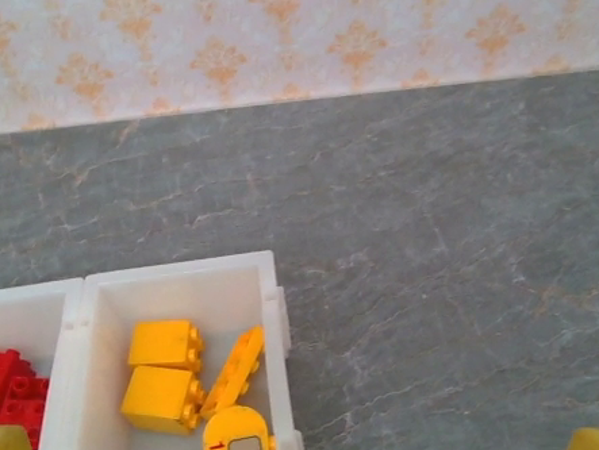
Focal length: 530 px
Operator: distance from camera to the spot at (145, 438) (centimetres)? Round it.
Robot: 34 centimetres
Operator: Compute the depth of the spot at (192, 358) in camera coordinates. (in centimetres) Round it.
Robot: 34 centimetres
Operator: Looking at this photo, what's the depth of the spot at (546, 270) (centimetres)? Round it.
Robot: 40 centimetres
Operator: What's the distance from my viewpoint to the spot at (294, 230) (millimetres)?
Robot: 446 millimetres
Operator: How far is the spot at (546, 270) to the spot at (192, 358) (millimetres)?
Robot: 269 millimetres
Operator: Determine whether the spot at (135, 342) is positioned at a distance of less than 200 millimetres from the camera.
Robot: no
